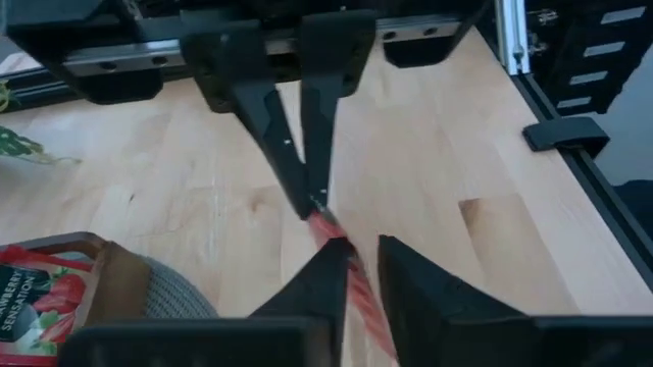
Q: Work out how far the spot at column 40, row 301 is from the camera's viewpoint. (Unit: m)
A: The camera is 0.211 metres from the spot at column 40, row 301.
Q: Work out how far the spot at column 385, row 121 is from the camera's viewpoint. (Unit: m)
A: The camera is 0.331 metres from the spot at column 385, row 121.
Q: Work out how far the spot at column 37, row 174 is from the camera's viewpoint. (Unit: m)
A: The camera is 0.386 metres from the spot at column 37, row 174.
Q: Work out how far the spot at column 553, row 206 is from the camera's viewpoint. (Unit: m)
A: The camera is 0.243 metres from the spot at column 553, row 206.
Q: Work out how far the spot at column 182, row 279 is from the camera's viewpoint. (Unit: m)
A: The camera is 0.266 metres from the spot at column 182, row 279.
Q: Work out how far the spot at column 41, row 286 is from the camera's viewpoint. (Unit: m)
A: The camera is 0.216 metres from the spot at column 41, row 286.
